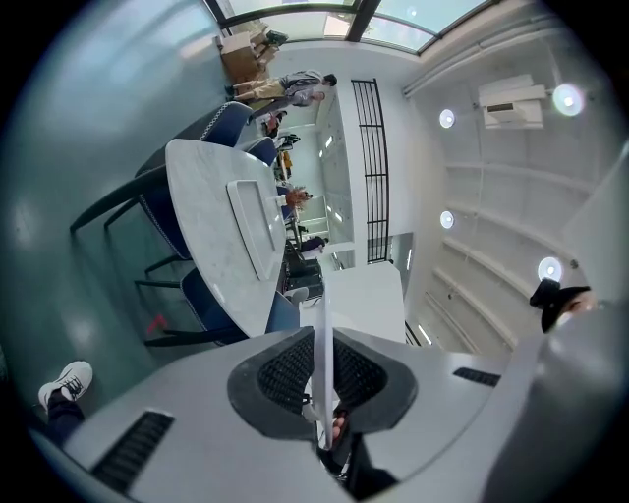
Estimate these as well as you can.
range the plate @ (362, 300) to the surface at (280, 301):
3.23 metres
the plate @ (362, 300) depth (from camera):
3.66 metres
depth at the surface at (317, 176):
6.24 metres
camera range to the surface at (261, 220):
0.67 metres
